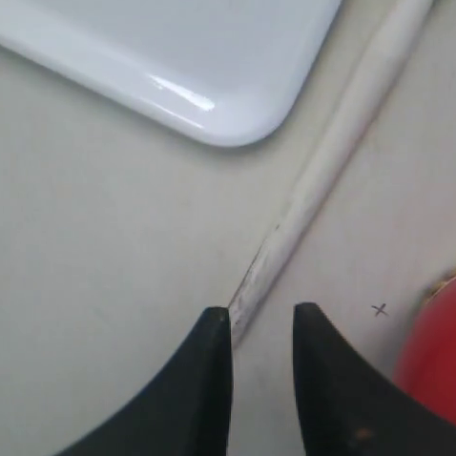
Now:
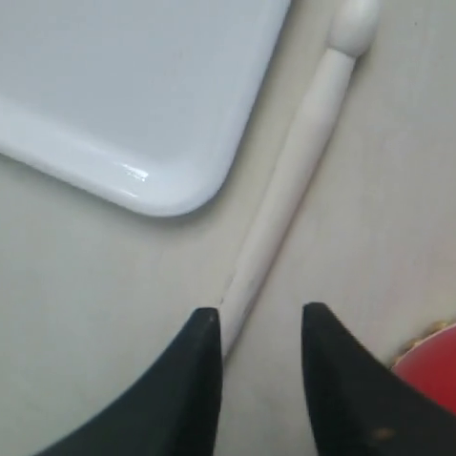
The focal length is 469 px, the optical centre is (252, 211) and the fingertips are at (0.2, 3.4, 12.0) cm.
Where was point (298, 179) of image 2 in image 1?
[362, 114]
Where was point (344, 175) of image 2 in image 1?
[409, 110]
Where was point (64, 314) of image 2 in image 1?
[128, 234]
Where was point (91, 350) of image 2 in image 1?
[152, 268]
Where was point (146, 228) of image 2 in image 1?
[208, 156]
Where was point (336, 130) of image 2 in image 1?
[408, 62]
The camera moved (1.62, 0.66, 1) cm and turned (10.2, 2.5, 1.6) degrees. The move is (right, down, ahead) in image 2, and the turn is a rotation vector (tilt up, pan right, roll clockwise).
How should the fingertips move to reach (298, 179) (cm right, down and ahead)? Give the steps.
Same point in image 1: (362, 114)
Lens distortion: small
With the camera's turn undone = (362, 114) rotated by (-10.2, -2.5, -1.6) degrees = (337, 197)
Parallax in x = 337 - 298 = 39 px
Pixels from centre = 337 - 252 = 85 px
Depth = (focal length * move right - pixels from centre * move ahead) / parallax = (469 * 1.62 - 85 * 1) / 39 = (759.78 - 85) / 39 = 674.78 / 39 = 17.3 cm
Right of the camera = (x - centre x) * depth / focal length = (298 - 252) * 17.3 / 469 = 1.7 cm
Down from the camera = (y - centre y) * depth / focal length = (179 - 211) * 17.3 / 469 = -1.2 cm
From the fingertips = (right, down, depth) - fingertips = (1.7, -1.2, 17.3) - (0.2, 3.4, 12.0) = (1.5, -4.6, 5.3) cm
Between the fingers? no
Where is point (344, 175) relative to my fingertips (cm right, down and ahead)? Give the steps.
Same point in image 1: (409, 110)
Lens distortion: small
With the camera's turn undone = (409, 110) rotated by (-10.2, -2.5, -1.6) degrees = (382, 192)
Parallax in x = 382 - 344 = 38 px
Pixels from centre = 382 - 252 = 130 px
Depth = (focal length * move right - pixels from centre * move ahead) / parallax = (469 * 1.62 - 130 * 1) / 38 = (759.78 - 130) / 38 = 629.78 / 38 = 16.6 cm
Right of the camera = (x - centre x) * depth / focal length = (344 - 252) * 16.6 / 469 = 3.3 cm
Down from the camera = (y - centre y) * depth / focal length = (175 - 211) * 16.6 / 469 = -1.3 cm
From the fingertips = (right, down, depth) - fingertips = (3.3, -1.3, 16.6) - (0.2, 3.4, 12.0) = (3.1, -4.7, 4.6) cm
Between the fingers? no
